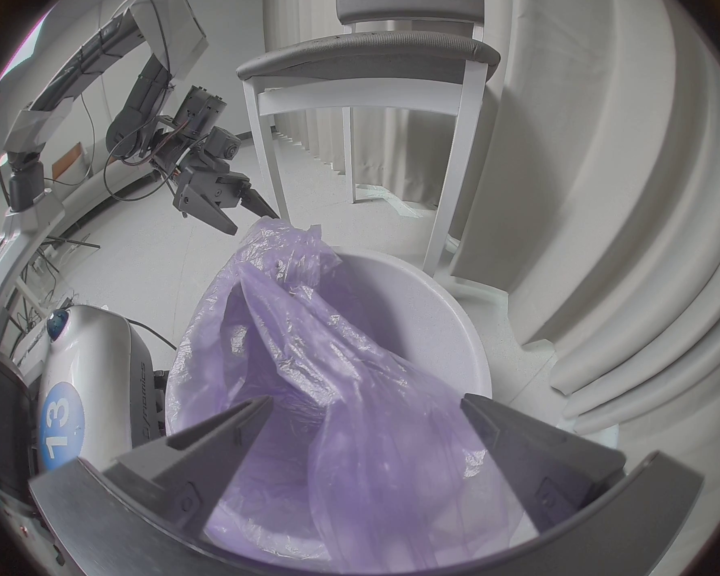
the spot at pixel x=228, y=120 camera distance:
184cm
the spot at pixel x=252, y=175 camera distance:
112cm
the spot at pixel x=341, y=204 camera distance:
76cm
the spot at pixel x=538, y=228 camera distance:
31cm
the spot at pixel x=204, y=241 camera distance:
65cm
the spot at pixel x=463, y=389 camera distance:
13cm
